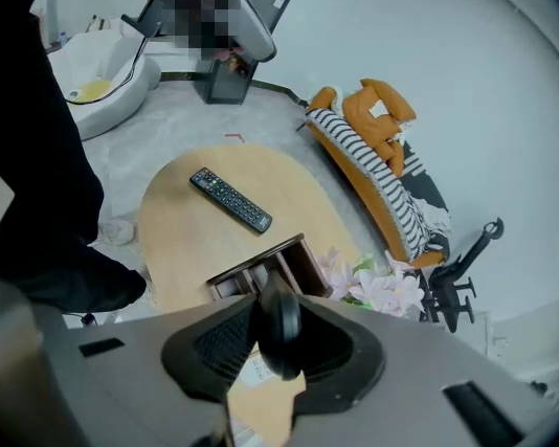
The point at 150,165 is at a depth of 27 in.
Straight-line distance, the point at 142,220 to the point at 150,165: 29 in.
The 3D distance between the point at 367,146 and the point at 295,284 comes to 58 in.
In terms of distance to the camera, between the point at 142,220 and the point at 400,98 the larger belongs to the point at 400,98.
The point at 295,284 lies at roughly 8 in from the camera.
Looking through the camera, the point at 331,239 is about 17 in away.
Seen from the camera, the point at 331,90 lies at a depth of 42 in.
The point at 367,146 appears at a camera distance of 48 in.
